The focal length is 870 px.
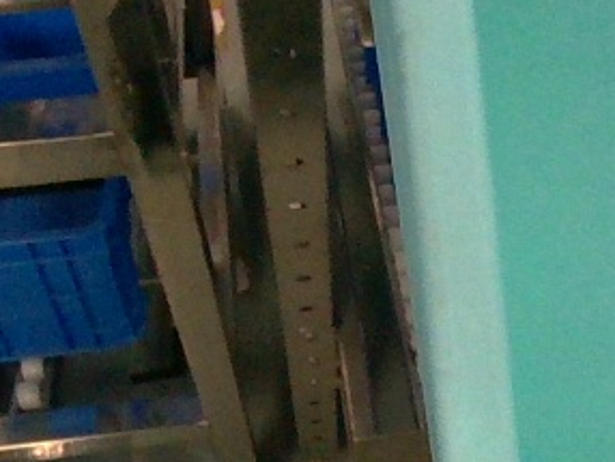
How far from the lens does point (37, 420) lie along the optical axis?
98.2 centimetres

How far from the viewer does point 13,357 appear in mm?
926

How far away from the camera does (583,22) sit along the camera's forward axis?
15.7cm

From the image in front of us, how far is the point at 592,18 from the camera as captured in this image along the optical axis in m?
0.157

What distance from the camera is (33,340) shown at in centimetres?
92.3
